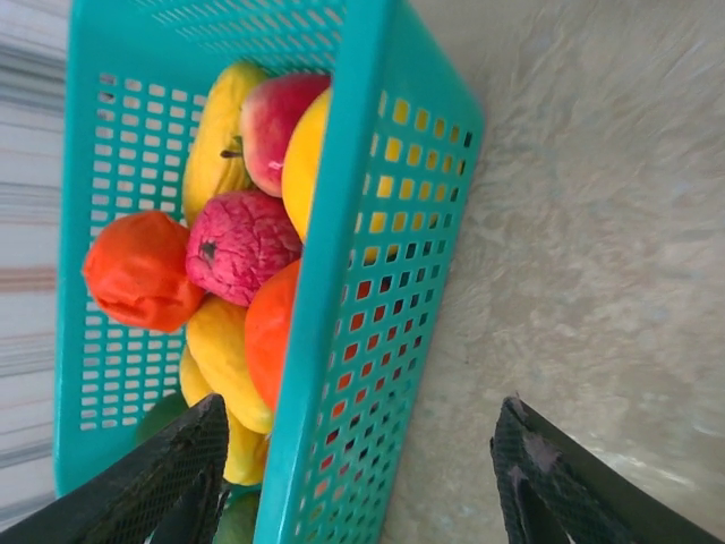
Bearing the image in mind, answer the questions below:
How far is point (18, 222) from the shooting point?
55.6 cm

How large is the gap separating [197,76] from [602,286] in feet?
0.871

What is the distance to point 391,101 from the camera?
0.386ft

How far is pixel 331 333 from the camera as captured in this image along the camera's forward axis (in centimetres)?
10.7

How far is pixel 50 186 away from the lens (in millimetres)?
577

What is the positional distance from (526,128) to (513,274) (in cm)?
5.8

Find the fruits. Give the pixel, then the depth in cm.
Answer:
[238, 243], 22.1 cm

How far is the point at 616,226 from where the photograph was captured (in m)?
0.154

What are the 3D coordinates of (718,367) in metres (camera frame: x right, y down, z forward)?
(0.109, 0.030, 0.135)

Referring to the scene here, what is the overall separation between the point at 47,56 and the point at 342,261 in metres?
0.614

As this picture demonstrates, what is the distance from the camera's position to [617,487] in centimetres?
6.1

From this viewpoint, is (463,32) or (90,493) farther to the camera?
(463,32)

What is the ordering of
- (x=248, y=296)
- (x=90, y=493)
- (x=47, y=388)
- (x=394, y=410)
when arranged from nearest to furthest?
(x=90, y=493) → (x=394, y=410) → (x=248, y=296) → (x=47, y=388)

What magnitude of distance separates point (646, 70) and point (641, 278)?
0.069 metres

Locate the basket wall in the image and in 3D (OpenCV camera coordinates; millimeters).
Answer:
(340, 227), at (-4, -9, 99)

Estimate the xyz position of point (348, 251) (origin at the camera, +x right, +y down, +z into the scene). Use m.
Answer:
(-0.003, -0.004, 0.103)

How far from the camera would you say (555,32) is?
0.545 feet

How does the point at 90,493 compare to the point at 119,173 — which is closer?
the point at 90,493

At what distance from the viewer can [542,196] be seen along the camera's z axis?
171 millimetres
